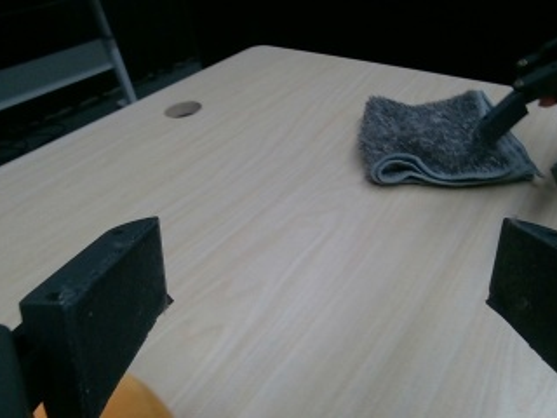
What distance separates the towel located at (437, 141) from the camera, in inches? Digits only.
13.1

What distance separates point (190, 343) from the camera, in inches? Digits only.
9.6

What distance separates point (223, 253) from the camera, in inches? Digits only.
11.8

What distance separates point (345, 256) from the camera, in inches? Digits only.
11.2

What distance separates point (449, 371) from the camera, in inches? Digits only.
8.3

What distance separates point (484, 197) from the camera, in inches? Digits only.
12.4

